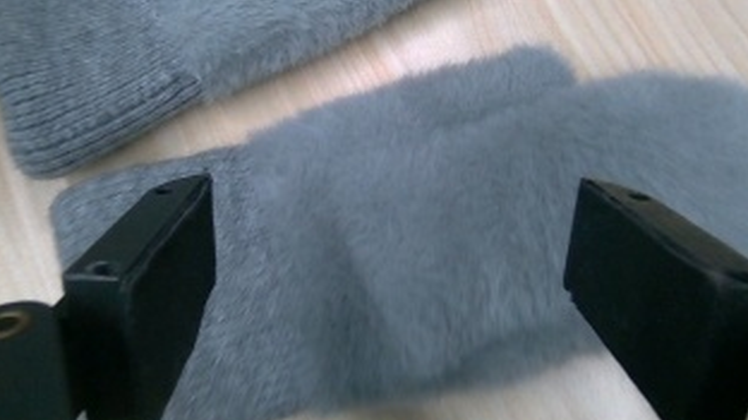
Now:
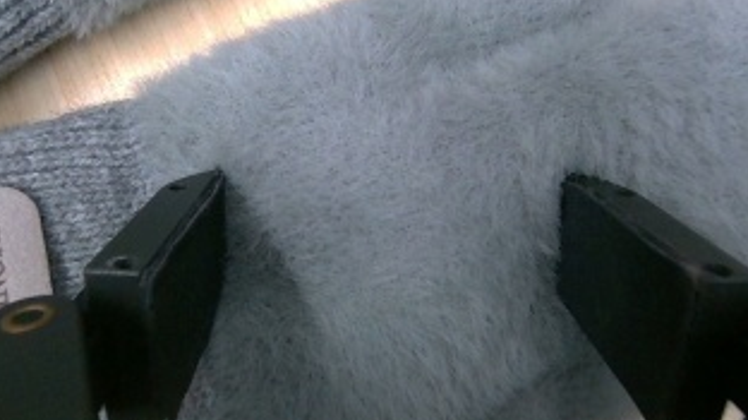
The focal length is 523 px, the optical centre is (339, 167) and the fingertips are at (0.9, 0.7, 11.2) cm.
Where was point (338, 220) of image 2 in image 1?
[380, 212]
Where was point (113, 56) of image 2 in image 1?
[223, 117]
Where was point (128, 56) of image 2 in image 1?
[233, 118]
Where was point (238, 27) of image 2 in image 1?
[309, 102]
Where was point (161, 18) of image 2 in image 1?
[257, 93]
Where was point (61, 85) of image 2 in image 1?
[185, 135]
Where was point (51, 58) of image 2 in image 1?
[180, 118]
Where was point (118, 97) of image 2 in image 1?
[234, 142]
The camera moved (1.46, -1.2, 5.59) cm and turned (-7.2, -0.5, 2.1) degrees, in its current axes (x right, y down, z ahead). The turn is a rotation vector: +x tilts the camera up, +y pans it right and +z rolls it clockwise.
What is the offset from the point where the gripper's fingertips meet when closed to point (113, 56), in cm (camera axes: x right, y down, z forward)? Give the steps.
Match in image 1: (223, 117)
Lens distortion: small
Without the rotation = (223, 117) rotated by (7.2, 0.5, -2.1) degrees = (223, 54)
Parallax in x = 223 - 113 = 110 px
Pixels from centre = 223 - 339 = -116 px
Depth = (focal length * move right - pixels from centre * move ahead) / parallax = (523 * 1.46 - (-116) * 5.59) / 110 = (763.58 - (-648.44)) / 110 = 1412.02 / 110 = 12.8 cm
Right of the camera = (x - centre x) * depth / focal length = (113 - 339) * 12.8 / 523 = -5.5 cm
Down from the camera = (y - centre y) * depth / focal length = (56 - 167) * 12.8 / 523 = -2.7 cm
Offset = (right, down, depth) - fingertips = (-5.5, -2.7, 12.8) - (0.9, 0.7, 11.2) = (-6.4, -3.4, 1.6) cm
Between the fingers? no
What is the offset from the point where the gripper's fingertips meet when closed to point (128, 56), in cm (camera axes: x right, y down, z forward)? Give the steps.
Match in image 1: (233, 118)
Lens distortion: small
Without the rotation = (233, 118) rotated by (7.2, 0.5, -2.1) degrees = (233, 55)
Parallax in x = 233 - 128 = 105 px
Pixels from centre = 233 - 339 = -106 px
Depth = (focal length * move right - pixels from centre * move ahead) / parallax = (523 * 1.46 - (-106) * 5.59) / 105 = (763.58 - (-592.54)) / 105 = 1356.12 / 105 = 12.9 cm
Right of the camera = (x - centre x) * depth / focal length = (128 - 339) * 12.9 / 523 = -5.2 cm
Down from the camera = (y - centre y) * depth / focal length = (56 - 167) * 12.9 / 523 = -2.7 cm
Offset = (right, down, depth) - fingertips = (-5.2, -2.7, 12.9) - (0.9, 0.7, 11.2) = (-6.1, -3.4, 1.7) cm
Between the fingers? no
